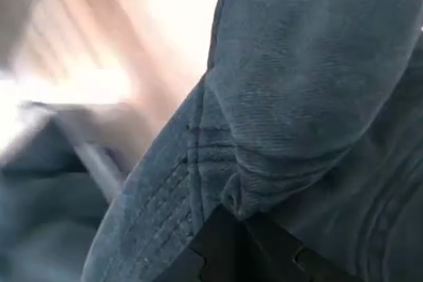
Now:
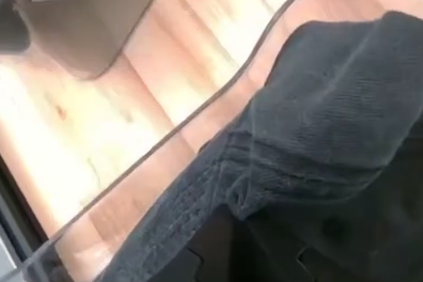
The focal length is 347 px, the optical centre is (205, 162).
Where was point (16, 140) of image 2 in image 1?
out of view
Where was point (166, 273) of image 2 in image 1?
on the gripper
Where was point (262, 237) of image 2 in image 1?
on the gripper
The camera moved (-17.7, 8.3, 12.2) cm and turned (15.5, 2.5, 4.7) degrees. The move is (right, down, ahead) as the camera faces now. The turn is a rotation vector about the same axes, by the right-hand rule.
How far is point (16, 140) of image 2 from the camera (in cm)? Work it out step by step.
In image 1: out of view, so can't triangulate
Depth by eye ≈ 27.2 cm
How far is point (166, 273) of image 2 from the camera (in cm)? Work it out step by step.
In image 1: it moves with the camera, so can't triangulate
Depth by eye ≈ 6.5 cm
